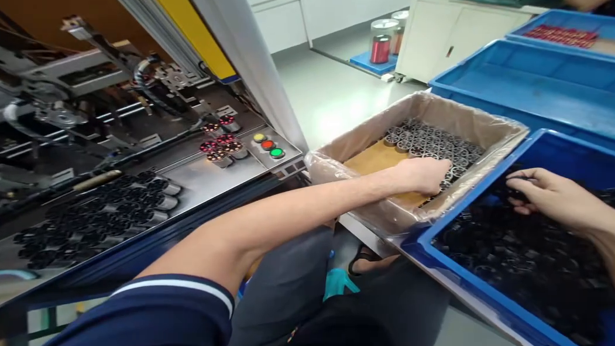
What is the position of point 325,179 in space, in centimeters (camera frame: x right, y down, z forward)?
(3.4, 1.6, 33.6)

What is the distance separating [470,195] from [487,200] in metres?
0.22

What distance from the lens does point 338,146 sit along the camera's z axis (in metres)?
0.38

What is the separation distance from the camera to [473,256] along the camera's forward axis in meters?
0.26

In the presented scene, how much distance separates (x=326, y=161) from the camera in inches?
13.19

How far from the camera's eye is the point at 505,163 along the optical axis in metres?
0.28

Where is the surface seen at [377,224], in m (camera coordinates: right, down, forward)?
(0.137, 0.133, 0.329)

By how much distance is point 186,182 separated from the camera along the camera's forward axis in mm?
454

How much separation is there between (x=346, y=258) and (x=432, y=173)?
3.287ft

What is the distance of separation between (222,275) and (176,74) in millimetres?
416

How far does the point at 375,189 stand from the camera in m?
0.23

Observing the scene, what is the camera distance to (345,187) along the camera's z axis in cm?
22.9

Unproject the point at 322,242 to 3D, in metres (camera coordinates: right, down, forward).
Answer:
(0.032, 0.205, 0.389)

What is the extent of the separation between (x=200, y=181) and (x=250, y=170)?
11.3 centimetres

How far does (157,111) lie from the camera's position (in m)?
0.53

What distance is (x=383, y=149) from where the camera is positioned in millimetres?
463
